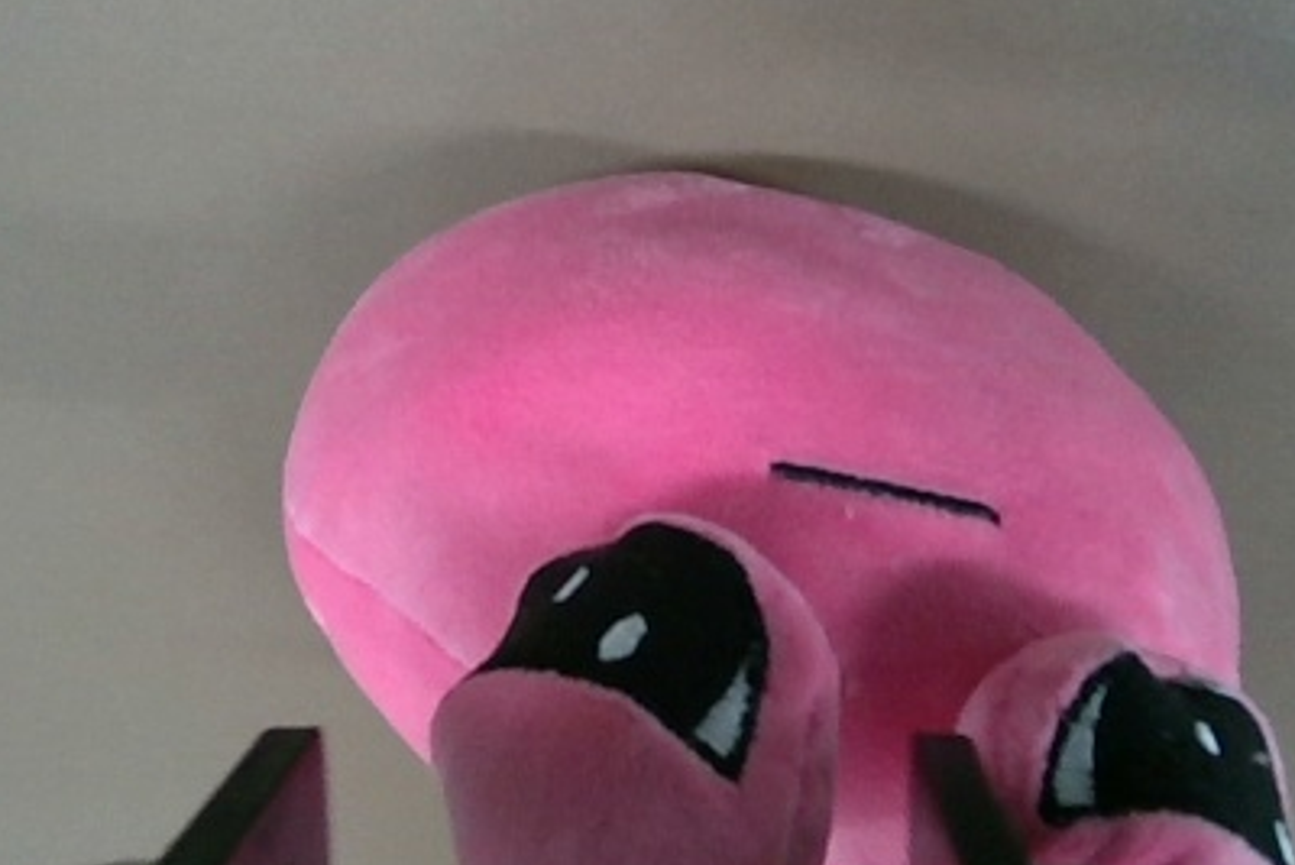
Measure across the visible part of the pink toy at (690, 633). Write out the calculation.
Physical size ≈ 15.5 cm
Endpoints: (381, 709), (1214, 505)
Size in pixels = √((1214 − 381)² + (709 − 505)²) = 858 px
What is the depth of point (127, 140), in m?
0.298
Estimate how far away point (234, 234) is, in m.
0.306
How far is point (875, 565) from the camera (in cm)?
17.8
